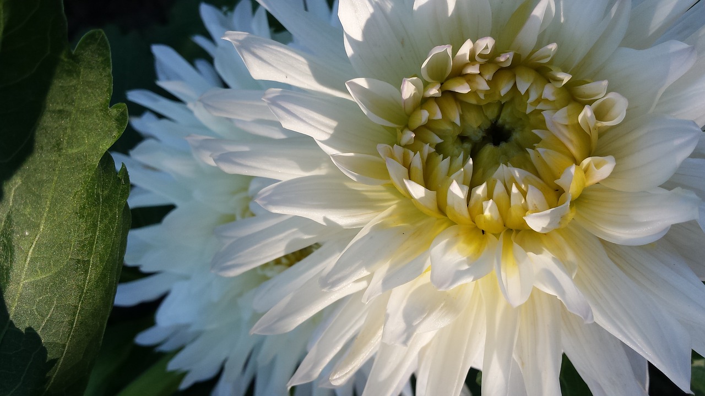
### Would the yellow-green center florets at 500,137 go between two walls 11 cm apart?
Yes.

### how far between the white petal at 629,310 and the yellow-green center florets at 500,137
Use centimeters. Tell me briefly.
approx 4.8 cm

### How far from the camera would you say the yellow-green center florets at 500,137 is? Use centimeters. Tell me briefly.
About 19.4 cm.

